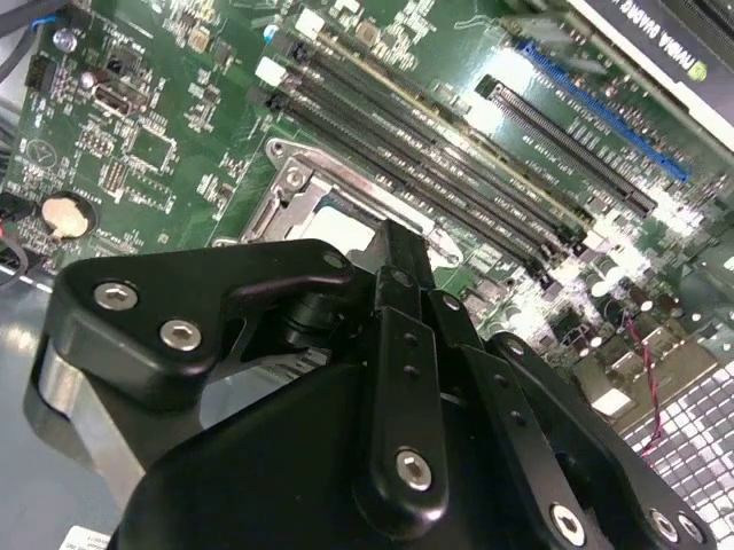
<question>Give the depth of the cpu seen at <344, 225> relative to the camera.
(A) 8 inches (B) 4 inches (C) 14 inches (D) 25 inches</question>
<answer>(A) 8 inches</answer>
<question>Need to know the nearer one: the surface at <670, 118> or the surface at <664, 400>.
(A) the surface at <664, 400> (B) the surface at <670, 118></question>
<answer>(B) the surface at <670, 118></answer>
<question>Compute the depth difference, the surface at <165, 173> minus the surface at <73, 472>. Roughly is fine.</question>
<answer>1 inch.</answer>
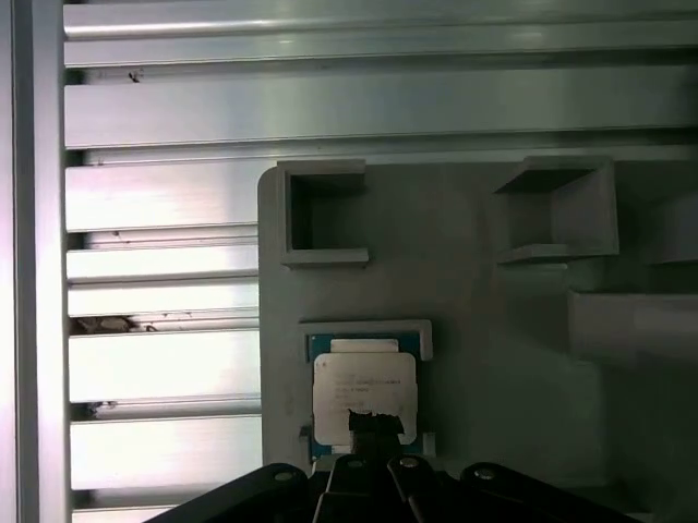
<question>Give the depth of the cpu seen at <362, 384> relative to the camera.
(A) 7 inches (B) 13 inches</question>
<answer>(A) 7 inches</answer>
